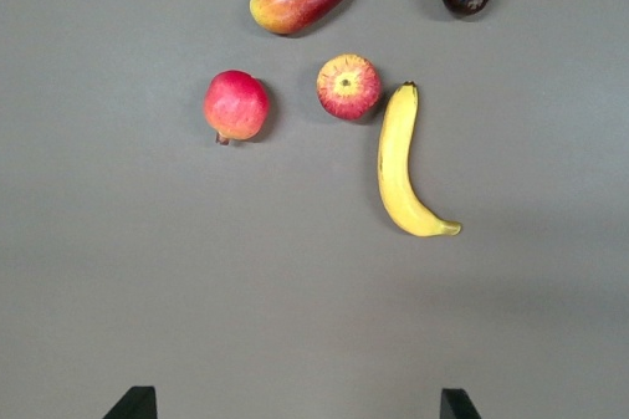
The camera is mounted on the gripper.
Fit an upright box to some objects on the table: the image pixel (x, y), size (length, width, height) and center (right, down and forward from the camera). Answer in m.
- yellow banana: [400, 202], [0.186, 0.077, 0.040], [0.112, -0.049, 0.584] m

